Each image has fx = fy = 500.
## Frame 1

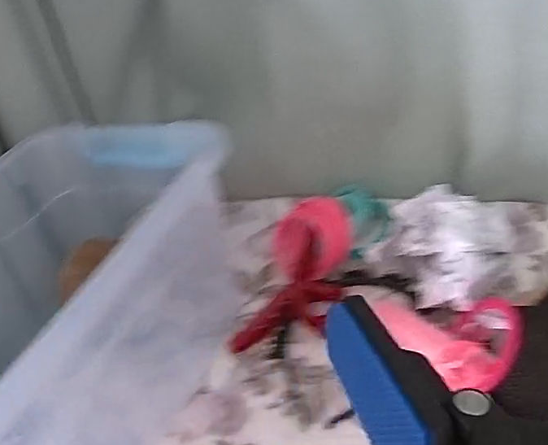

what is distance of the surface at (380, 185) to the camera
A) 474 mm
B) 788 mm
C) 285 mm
A) 474 mm
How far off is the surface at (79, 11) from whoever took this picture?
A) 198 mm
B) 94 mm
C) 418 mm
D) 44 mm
C) 418 mm
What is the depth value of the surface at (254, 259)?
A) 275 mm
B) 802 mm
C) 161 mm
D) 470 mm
D) 470 mm
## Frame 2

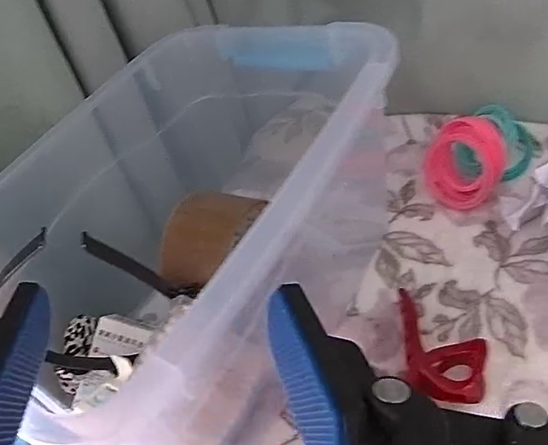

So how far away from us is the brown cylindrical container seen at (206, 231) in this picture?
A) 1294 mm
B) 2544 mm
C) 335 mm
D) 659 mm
C) 335 mm
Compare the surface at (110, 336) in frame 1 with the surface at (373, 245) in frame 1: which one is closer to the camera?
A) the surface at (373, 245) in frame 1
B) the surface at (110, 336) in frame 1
B) the surface at (110, 336) in frame 1
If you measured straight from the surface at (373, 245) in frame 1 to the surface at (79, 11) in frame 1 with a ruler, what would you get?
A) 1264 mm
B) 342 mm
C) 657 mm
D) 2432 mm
B) 342 mm
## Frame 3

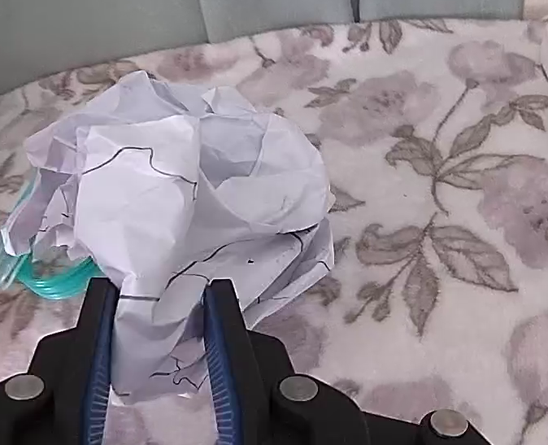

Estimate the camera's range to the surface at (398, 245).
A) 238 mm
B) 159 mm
A) 238 mm
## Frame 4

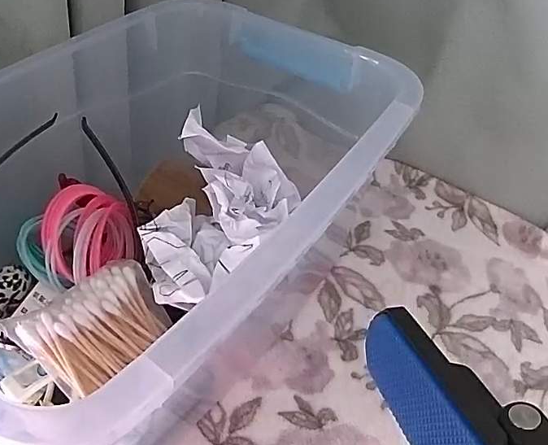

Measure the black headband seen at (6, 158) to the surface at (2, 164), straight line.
6 mm.
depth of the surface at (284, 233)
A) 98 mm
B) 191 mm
B) 191 mm
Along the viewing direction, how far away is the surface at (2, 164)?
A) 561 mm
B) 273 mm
B) 273 mm
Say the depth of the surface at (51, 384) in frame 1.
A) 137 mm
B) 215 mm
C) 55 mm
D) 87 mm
B) 215 mm
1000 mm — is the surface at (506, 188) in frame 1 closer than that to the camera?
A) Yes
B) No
A) Yes
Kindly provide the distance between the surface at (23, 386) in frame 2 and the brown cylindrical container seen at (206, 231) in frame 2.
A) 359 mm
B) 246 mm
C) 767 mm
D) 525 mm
B) 246 mm
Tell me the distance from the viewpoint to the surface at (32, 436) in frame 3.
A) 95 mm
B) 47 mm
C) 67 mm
C) 67 mm
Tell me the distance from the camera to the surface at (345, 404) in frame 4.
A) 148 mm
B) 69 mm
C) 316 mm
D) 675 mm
C) 316 mm
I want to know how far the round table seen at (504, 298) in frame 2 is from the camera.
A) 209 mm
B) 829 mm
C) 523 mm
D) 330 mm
D) 330 mm
